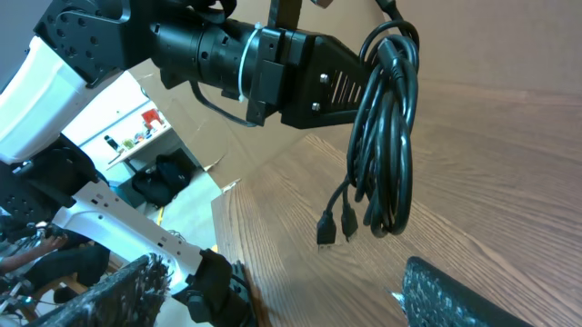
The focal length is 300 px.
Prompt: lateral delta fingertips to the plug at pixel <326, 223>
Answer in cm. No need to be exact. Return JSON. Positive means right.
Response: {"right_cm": 3}

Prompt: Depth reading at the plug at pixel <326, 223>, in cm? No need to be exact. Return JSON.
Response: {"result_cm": 25}

